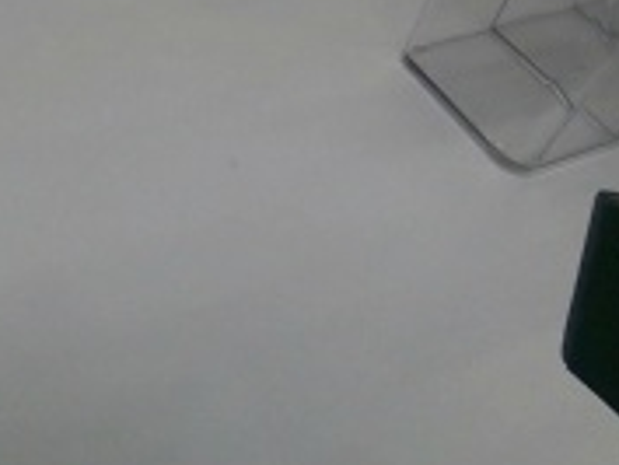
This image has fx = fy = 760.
Which has the larger distance to the camera, point (201, 110) or point (138, 242)?
point (201, 110)
Does the camera see point (431, 270) at a greater distance than point (599, 358)? Return a boolean.
True
Point (372, 71) vs point (106, 284): is the first one farther from the camera? Return a boolean.
True
Give me the depth of point (120, 333). Answer in millimeters. Number only.
174
